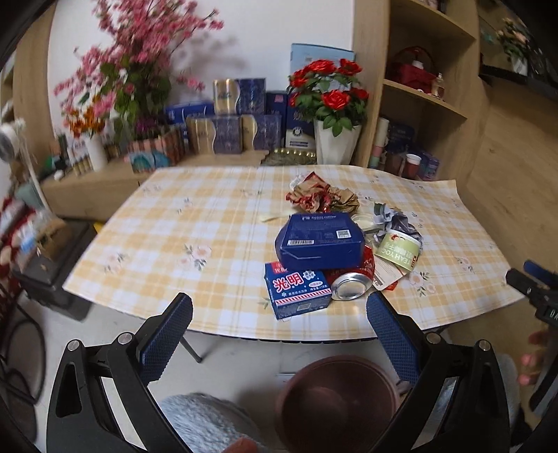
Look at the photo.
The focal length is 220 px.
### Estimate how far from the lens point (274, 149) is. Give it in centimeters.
90.1 centimeters

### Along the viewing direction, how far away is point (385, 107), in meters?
0.811 meters

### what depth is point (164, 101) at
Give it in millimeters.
862 millimeters

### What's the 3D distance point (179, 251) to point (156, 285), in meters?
0.089 meters

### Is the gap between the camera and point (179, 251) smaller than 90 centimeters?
Yes

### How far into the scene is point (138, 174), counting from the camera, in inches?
29.6 inches

